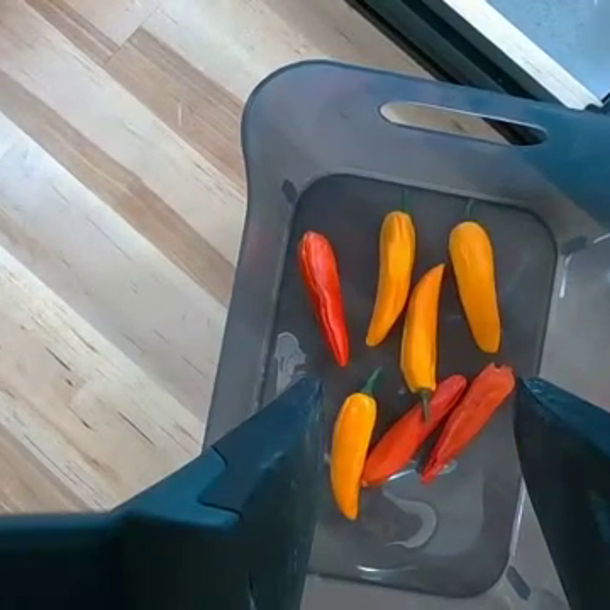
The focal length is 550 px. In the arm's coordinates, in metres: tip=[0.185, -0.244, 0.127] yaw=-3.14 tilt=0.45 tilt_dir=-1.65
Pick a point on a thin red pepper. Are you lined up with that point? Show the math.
Thin red pepper: pixel (317, 253)
Where the gripper would land: (391, 375)
Error right in the image ≈ -0.032 m
Error up in the image ≈ 0.051 m
Image right, in the arm's axes = (cos(yaw), sin(yaw)) = (cos(-3.14), sin(-3.14)) = (-1.000, -0.002)
Image up, in the arm's axes = (-sin(yaw), cos(yaw)) = (0.002, -1.000)
Move = error right × image right + error up × image up = -0.032 × (-1.000, -0.002) + 0.051 × (0.002, -1.000) = (0.032, -0.051) m
Target = tip + move = (0.185, -0.244) + (0.032, -0.051) = (0.217, -0.295) m
Distance to move = √(0.032² + (-0.051)²) = 0.060 m
Lined up (within 0.02 m)? 0.060 ≥ 0.02, so no
